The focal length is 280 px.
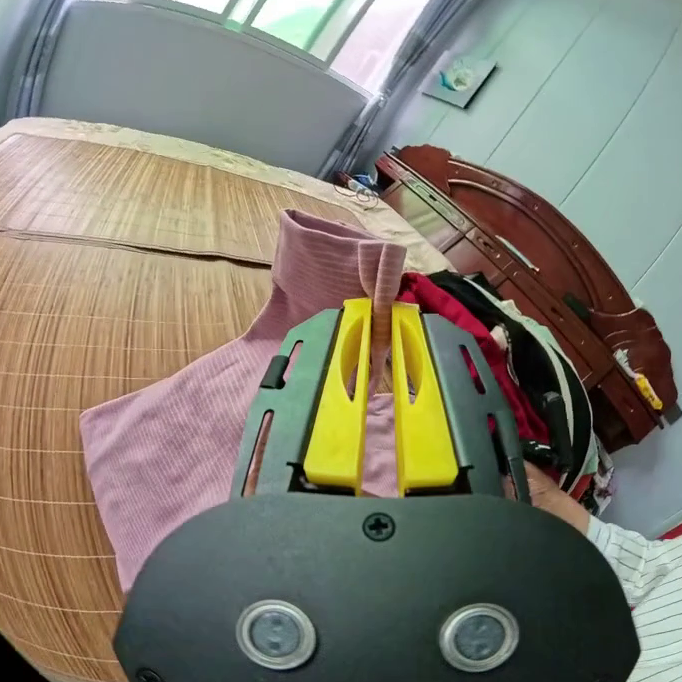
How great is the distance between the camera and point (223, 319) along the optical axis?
1.794 ft

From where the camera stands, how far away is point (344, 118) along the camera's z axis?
1883 millimetres

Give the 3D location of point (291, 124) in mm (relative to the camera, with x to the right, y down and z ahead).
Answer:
(-432, -1627, 1752)

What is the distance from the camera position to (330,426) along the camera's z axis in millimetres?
76

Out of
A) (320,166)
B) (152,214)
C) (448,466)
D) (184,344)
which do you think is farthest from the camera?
(320,166)

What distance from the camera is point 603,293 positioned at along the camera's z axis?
0.949 meters

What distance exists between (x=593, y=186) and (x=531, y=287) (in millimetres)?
747

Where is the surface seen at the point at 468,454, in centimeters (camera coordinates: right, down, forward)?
(3.1, 3.0, 6.5)

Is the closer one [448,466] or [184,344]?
[448,466]

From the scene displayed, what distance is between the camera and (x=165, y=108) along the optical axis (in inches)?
49.60

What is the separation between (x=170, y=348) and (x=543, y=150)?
1988 mm

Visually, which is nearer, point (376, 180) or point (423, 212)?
point (423, 212)

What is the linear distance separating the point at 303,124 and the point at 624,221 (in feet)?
7.470

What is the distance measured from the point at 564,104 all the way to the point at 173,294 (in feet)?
7.095

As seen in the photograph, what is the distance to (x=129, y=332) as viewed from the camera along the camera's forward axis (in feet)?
1.360

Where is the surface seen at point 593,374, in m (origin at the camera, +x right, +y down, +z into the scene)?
(1.036, 0.175, 0.874)

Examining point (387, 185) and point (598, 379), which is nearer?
point (598, 379)

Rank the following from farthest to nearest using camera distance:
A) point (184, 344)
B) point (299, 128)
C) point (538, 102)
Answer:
point (299, 128) > point (538, 102) > point (184, 344)

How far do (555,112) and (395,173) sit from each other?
3.970 feet

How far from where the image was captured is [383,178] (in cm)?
193.0

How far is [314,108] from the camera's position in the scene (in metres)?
1.724

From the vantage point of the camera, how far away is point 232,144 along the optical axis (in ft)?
5.490

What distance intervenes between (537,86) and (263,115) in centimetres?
194.5
